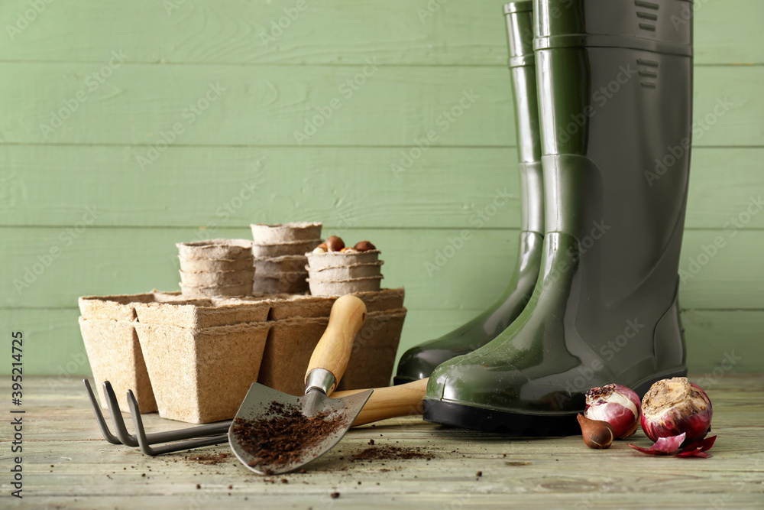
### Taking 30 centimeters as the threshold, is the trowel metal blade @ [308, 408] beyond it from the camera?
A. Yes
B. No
A

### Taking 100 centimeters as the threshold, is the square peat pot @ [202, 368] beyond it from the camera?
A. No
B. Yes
A

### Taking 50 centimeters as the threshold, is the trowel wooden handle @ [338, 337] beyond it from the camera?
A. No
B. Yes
B

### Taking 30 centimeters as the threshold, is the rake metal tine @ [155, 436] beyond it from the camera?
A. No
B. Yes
B

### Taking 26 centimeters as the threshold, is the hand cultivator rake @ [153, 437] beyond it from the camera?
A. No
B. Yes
B

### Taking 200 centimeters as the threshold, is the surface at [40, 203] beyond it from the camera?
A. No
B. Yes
A

